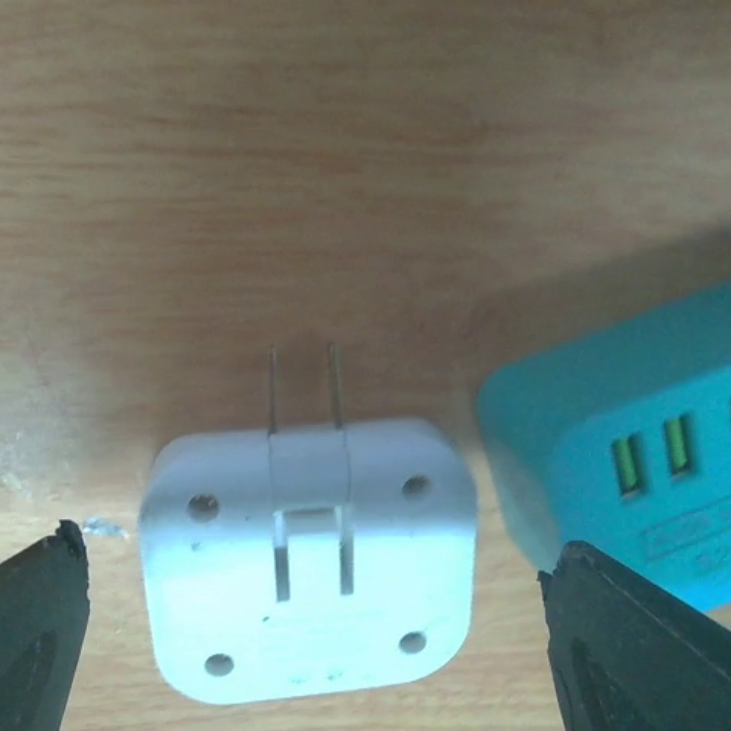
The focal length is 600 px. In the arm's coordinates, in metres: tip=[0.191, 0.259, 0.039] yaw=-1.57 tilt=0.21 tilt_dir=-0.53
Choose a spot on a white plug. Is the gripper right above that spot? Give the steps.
White plug: pixel (309, 549)
Going straight down, the gripper lands at: (309, 525)
Error right in the picture ~ 0.000 m
Error up in the picture ~ -0.005 m
Picture right, in the arm's axes = (cos(yaw), sin(yaw)) = (cos(-1.57), sin(-1.57)) = (0.001, -1.000)
Picture up, in the arm's axes = (-sin(yaw), cos(yaw)) = (1.000, 0.001)
Move = error right * picture right + error up * picture up = 0.000 * (0.001, -1.000) + (-0.005) * (1.000, 0.001) = (-0.005, 0.000) m
Goal = tip + move = (0.191, 0.259) + (-0.005, 0.000) = (0.186, 0.259) m
Length of the move = sqrt((-0.005)**2 + 0.000**2) = 0.005 m
Lined up (within 0.02 m)? 0.005 < 0.02, so yes
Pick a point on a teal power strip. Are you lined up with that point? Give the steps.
Teal power strip: pixel (644, 440)
Going straight down, the gripper lands at: (309, 525)
Error right in the picture ~ 0.056 m
Error up in the picture ~ 0.018 m
Picture right, in the arm's axes = (cos(yaw), sin(yaw)) = (cos(-1.57), sin(-1.57)) = (0.001, -1.000)
Picture up, in the arm's axes = (-sin(yaw), cos(yaw)) = (1.000, 0.001)
Move = error right * picture right + error up * picture up = 0.056 * (0.001, -1.000) + 0.018 * (1.000, 0.001) = (0.018, -0.056) m
Goal = tip + move = (0.191, 0.259) + (0.018, -0.056) = (0.209, 0.203) m
Length of the move = sqrt(0.018**2 + (-0.056)**2) = 0.059 m
Lined up (within 0.02 m)? 0.059 >= 0.02, so no
